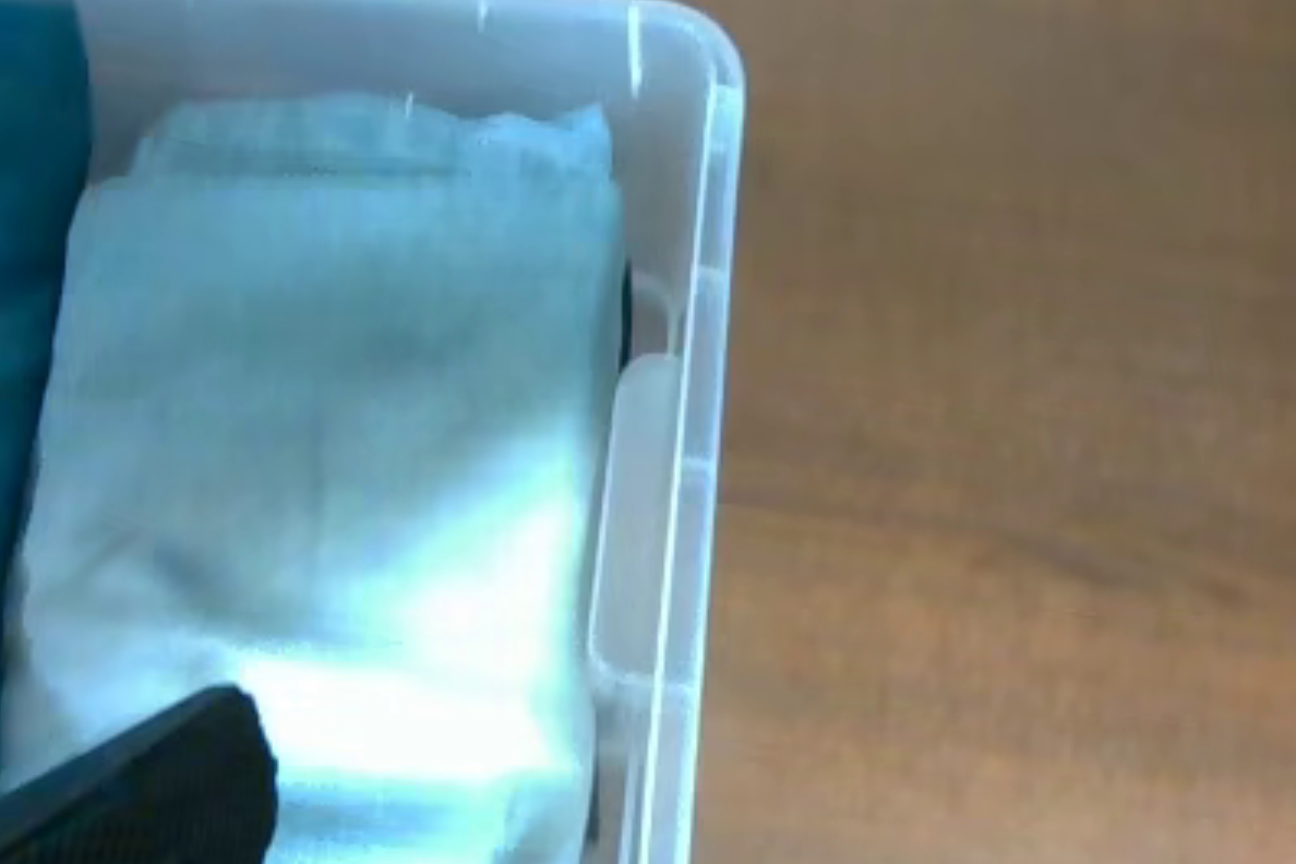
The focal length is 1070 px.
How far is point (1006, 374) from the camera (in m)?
0.420
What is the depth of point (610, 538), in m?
0.282
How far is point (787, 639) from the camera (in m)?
0.367
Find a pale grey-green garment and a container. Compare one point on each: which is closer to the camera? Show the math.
Pale grey-green garment: pixel (342, 328), depth ≈ 27.5 cm
Container: pixel (204, 31), depth ≈ 30.6 cm
Compare the depths: 27.5 < 30.6
Closer: pale grey-green garment
